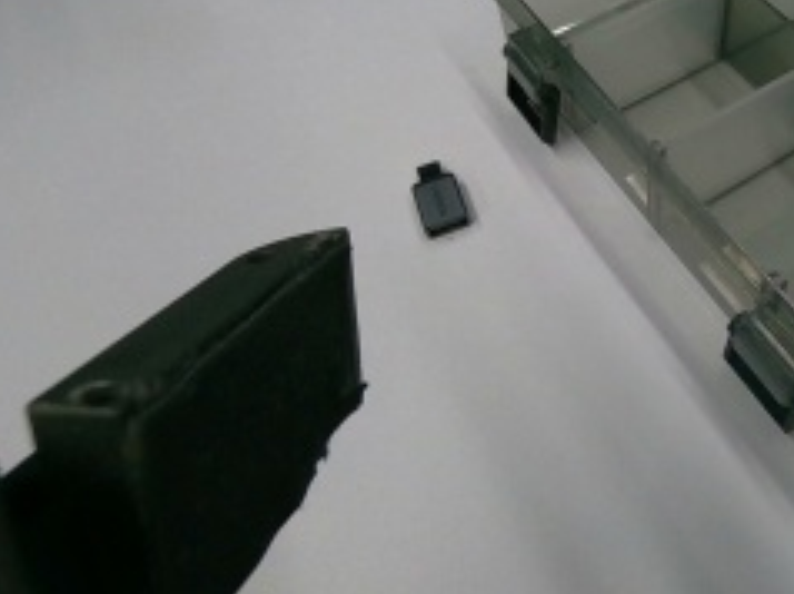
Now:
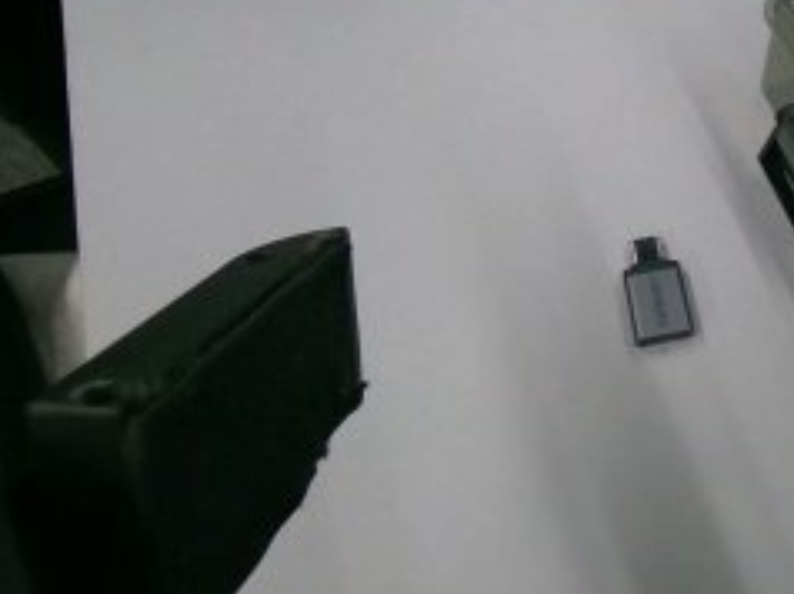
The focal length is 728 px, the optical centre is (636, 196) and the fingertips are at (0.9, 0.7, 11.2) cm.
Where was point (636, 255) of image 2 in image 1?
[420, 176]
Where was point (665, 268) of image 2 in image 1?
[443, 178]
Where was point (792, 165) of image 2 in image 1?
[522, 86]
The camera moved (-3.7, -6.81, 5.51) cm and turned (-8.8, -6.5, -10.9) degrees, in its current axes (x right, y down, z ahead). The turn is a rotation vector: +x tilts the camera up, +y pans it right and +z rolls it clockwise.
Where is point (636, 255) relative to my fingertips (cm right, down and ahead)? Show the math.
In image 1: (420, 176)
Lens distortion: small
With the camera's turn undone = (420, 176) rotated by (8.8, 6.5, 10.9) degrees = (522, 33)
Shift in y = 33 - 255 = -222 px
Pixels from centre = 33 - 196 = -163 px
Depth = (focal length · move down - pixels from centre · move ahead) / shift = (728 · (-6.81) - (-163) · 5.51) / (-222) = (-4957.68 - (-898.13)) / (-222) = -4059.55 / (-222) = 18.3 cm
Right of the camera = (x - centre x) · depth / focal length = (636 - 636) · 18.3 / 728 = 0.0 cm
Down from the camera = (y - centre y) · depth / focal length = (255 - 196) · 18.3 / 728 = 1.5 cm
From the fingertips = (right, down, depth) - fingertips = (0.0, 1.5, 18.3) - (0.9, 0.7, 11.2) = (-0.9, 0.8, 7.1) cm
Between the fingers? no
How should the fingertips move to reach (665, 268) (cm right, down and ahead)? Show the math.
In image 1: (443, 178)
Lens distortion: small
With the camera's turn undone = (443, 178) rotated by (8.8, 6.5, 10.9) degrees = (543, 39)
Shift in y = 39 - 268 = -229 px
Pixels from centre = 39 - 196 = -157 px
Depth = (focal length · move down - pixels from centre · move ahead) / shift = (728 · (-6.81) - (-157) · 5.51) / (-229) = (-4957.68 - (-865.07)) / (-229) = -4092.61 / (-229) = 17.9 cm
Right of the camera = (x - centre x) · depth / focal length = (665 - 636) · 17.9 / 728 = 0.7 cm
Down from the camera = (y - centre y) · depth / focal length = (268 - 196) · 17.9 / 728 = 1.8 cm
From the fingertips = (right, down, depth) - fingertips = (0.7, 1.8, 17.9) - (0.9, 0.7, 11.2) = (-0.2, 1.1, 6.7) cm
Between the fingers? no
